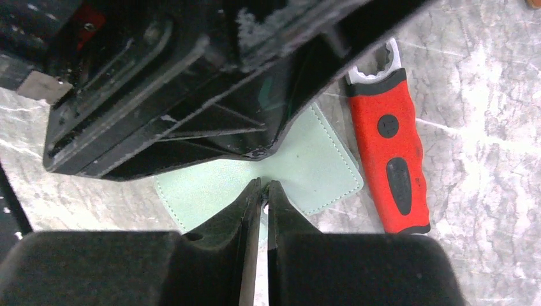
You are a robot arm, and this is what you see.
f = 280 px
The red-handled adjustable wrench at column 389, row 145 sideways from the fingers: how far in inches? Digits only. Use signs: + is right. 2.9
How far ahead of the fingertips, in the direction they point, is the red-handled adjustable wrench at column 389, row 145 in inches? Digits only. 1.1
